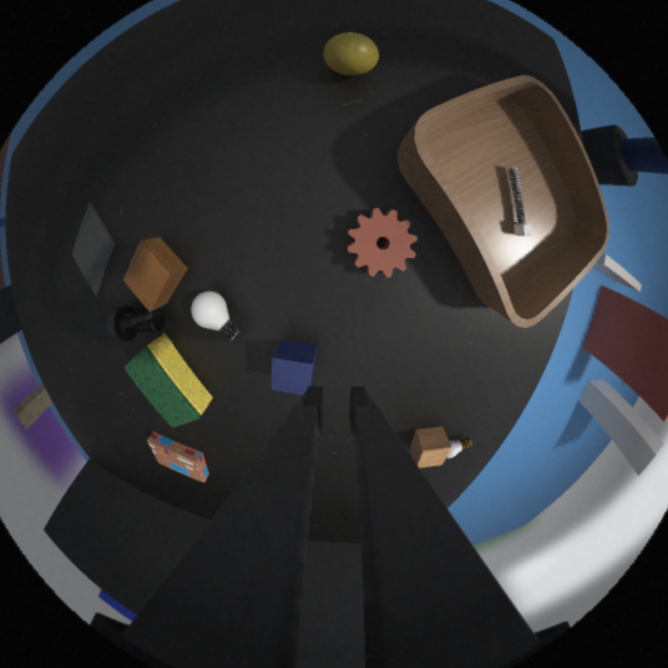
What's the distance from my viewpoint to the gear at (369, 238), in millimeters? 149 mm.
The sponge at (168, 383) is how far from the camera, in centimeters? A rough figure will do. 18 cm.
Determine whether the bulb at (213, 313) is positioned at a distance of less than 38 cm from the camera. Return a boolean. True
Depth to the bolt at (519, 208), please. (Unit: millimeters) 130 mm.
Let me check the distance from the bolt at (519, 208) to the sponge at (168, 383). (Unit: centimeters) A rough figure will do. 35 cm.
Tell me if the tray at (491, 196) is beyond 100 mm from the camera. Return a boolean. True
